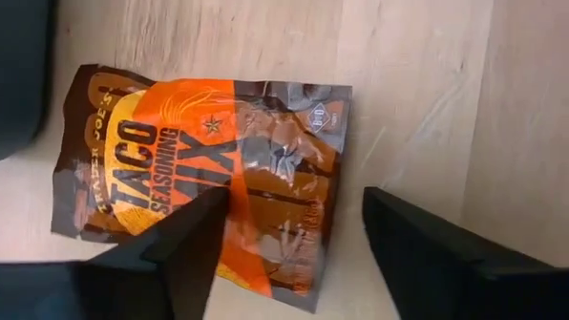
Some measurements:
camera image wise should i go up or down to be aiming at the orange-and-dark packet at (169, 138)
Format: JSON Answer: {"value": "up"}
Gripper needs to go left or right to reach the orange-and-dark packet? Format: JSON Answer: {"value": "left"}
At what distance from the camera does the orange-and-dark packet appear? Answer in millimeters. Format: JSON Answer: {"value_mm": 112}
